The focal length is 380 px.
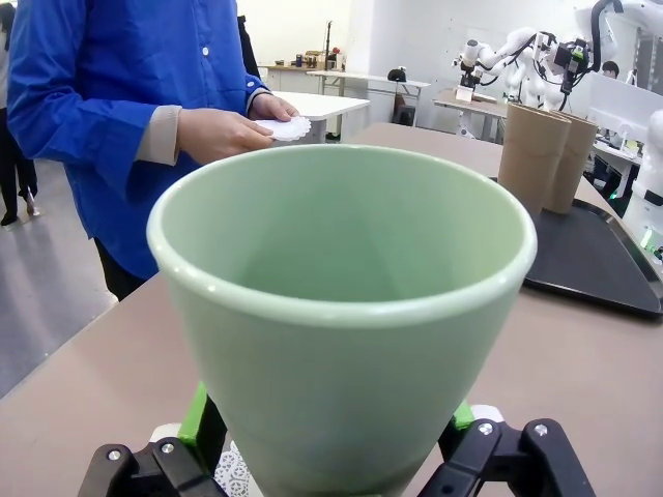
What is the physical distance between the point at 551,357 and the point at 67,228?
9.180 ft

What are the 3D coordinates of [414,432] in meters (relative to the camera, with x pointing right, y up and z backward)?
(0.019, -0.040, -0.076)

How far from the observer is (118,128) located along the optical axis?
0.396 meters

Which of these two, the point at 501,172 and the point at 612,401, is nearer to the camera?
the point at 612,401

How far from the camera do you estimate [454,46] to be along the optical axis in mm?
4348

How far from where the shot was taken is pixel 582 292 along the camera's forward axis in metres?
0.315

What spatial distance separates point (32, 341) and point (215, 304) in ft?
6.041

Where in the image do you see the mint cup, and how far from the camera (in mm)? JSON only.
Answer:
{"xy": [342, 312], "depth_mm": 52}

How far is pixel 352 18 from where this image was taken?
137.32 inches

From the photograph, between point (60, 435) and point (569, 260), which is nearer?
point (60, 435)

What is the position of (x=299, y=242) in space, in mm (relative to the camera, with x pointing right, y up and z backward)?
(-10, 3, -123)

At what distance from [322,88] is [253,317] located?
13.313ft

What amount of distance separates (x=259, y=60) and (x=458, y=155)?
14.824 ft

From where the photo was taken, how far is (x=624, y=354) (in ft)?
0.848

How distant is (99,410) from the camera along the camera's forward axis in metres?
0.190

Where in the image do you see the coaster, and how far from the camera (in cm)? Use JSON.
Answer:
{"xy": [235, 473], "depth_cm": 17.1}

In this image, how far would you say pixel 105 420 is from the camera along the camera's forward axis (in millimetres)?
185

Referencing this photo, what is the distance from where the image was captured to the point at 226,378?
0.067 metres

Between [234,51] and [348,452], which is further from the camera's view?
[234,51]
